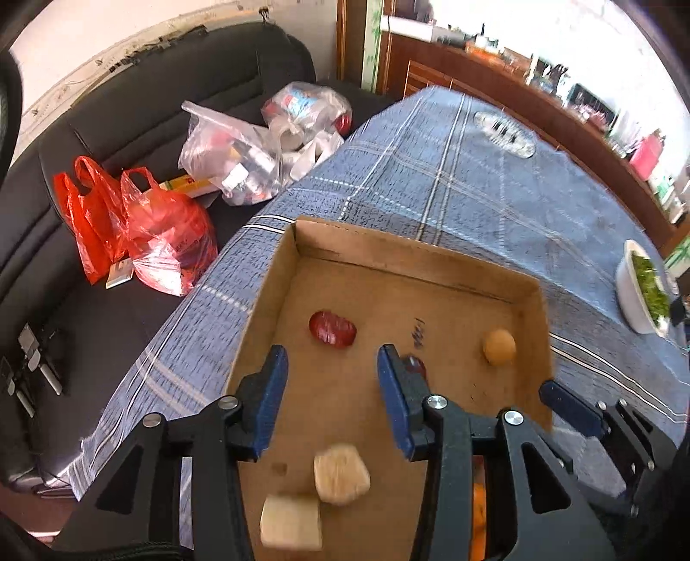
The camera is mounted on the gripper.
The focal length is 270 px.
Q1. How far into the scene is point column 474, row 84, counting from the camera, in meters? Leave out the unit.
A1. 0.546

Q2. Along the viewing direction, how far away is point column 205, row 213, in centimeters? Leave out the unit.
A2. 59.6

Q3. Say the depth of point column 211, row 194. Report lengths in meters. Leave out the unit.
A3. 0.645

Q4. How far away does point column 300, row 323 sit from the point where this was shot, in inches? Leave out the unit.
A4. 7.0

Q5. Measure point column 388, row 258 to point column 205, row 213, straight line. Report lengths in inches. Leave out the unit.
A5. 22.2

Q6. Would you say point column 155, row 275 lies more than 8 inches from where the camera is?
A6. Yes

